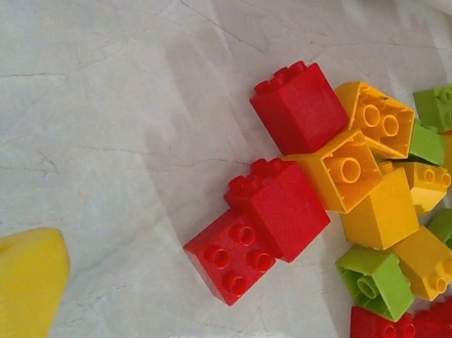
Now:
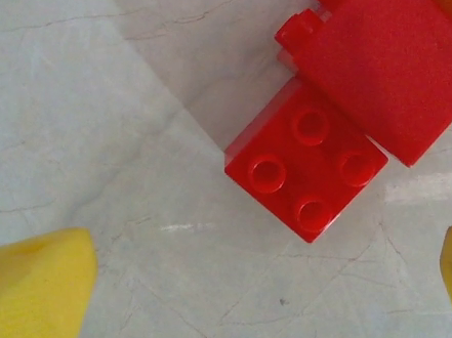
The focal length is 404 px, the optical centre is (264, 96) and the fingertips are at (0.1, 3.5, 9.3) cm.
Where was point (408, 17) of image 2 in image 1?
[298, 190]
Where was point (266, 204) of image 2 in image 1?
[213, 277]
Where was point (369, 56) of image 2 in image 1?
[280, 205]
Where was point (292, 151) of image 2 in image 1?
[235, 247]
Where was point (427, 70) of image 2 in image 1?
[302, 216]
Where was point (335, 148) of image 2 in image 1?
[255, 249]
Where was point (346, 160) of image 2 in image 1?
[259, 256]
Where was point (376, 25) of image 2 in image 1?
[284, 191]
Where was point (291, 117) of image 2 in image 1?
[238, 228]
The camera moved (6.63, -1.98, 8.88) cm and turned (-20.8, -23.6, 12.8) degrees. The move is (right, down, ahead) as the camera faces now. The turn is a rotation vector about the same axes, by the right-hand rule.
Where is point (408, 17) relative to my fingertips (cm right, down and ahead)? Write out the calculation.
Match in image 1: (298, 190)
Lens distortion: small
Corrected for the turn = (298, 190) rotated by (20.8, 23.6, -12.8) degrees = (487, 11)
Parallax in x = 487 - 408 = 79 px
Pixels from centre = 487 - 264 = 223 px
Depth = (focal length * move right - pixels from centre * move ahead) / parallax = (404 * 6.63 - 223 * 8.88) / 79 = (2678.52 - 1980.24) / 79 = 698.28 / 79 = 8.8 cm
Right of the camera = (x - centre x) * depth / focal length = (408 - 264) * 8.8 / 404 = 3.1 cm
Down from the camera = (y - centre y) * depth / focal length = (17 - 96) * 8.8 / 404 = -1.7 cm
From the fingertips = (right, down, depth) - fingertips = (3.1, -1.7, 8.8) - (0.1, 3.5, 9.3) = (3.0, -5.2, -0.5) cm
If I closed now, would that point be between the fingertips? no
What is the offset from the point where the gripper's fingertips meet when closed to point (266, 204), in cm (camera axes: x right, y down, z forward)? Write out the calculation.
Match in image 1: (213, 277)
Lens distortion: small
Corrected for the turn = (213, 277) rotated by (20.8, 23.6, -12.8) degrees = (405, 111)
Parallax in x = 405 - 266 = 139 px
Pixels from centre = 405 - 264 = 141 px
Depth = (focal length * move right - pixels from centre * move ahead) / parallax = (404 * 6.63 - 141 * 8.88) / 139 = (2678.52 - 1252.08) / 139 = 1426.44 / 139 = 10.3 cm
Right of the camera = (x - centre x) * depth / focal length = (266 - 264) * 10.3 / 404 = 0.1 cm
Down from the camera = (y - centre y) * depth / focal length = (204 - 96) * 10.3 / 404 = 2.8 cm
From the fingertips = (right, down, depth) - fingertips = (0.1, 2.8, 10.3) - (0.1, 3.5, 9.3) = (0.0, -0.7, 1.0) cm
If I closed now, would that point be between the fingertips? maybe
